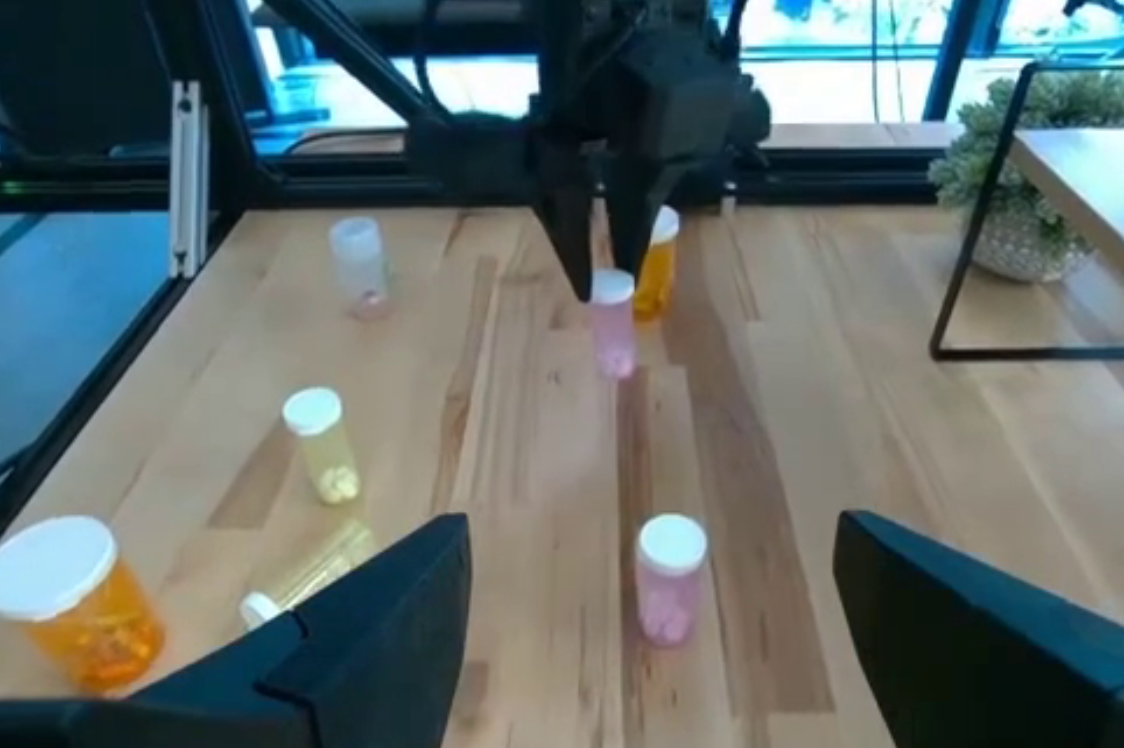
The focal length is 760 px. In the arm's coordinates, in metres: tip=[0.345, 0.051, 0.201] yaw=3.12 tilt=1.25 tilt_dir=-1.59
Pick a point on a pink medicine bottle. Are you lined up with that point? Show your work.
Pink medicine bottle: at (614, 334)
Going straight down, the gripper lands: below the picture
Error right in the picture ≈ -0.001 m
Error up in the picture ≈ 0.297 m
Picture right, in the arm's axes = (cos(yaw), sin(yaw)) = (cos(3.12), sin(3.12)) = (-1.000, 0.022)
Picture up, in the arm's axes = (-sin(yaw), cos(yaw)) = (-0.022, -1.000)
Move = error right × picture right + error up × picture up = -0.001 × (-1.000, 0.022) + 0.297 × (-0.022, -1.000) = (-0.006, -0.297) m
Target = tip + move = (0.345, 0.051) + (-0.006, -0.297) = (0.339, -0.246) m
Distance to move = √((-0.006)² + (-0.297)²) = 0.297 m
Lined up (within 0.02 m)? 0.297 ≥ 0.02, so no
